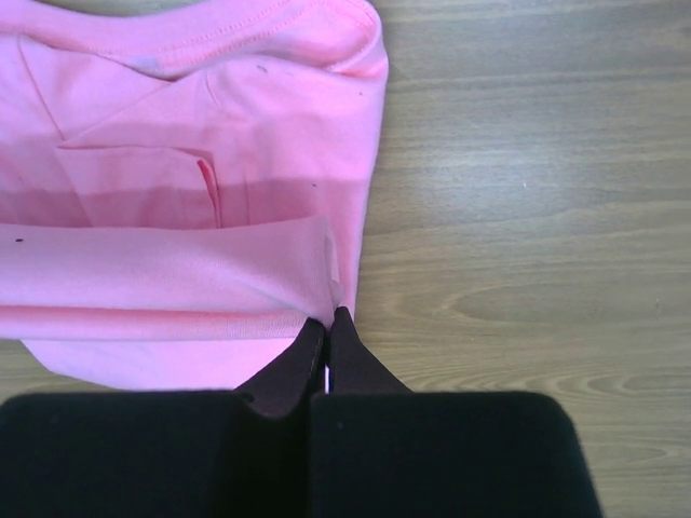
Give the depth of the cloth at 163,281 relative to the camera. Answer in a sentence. The cloth at 163,281 is at a depth of 0.160 meters.
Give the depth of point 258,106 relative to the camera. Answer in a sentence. Point 258,106 is at a depth of 0.194 meters.
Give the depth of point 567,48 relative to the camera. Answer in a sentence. Point 567,48 is at a depth of 0.184 meters.
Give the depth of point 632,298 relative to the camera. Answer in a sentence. Point 632,298 is at a depth of 0.249 meters.
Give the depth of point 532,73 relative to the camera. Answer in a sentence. Point 532,73 is at a depth of 0.190 meters.
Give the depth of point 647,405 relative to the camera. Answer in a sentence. Point 647,405 is at a depth of 0.294 meters.
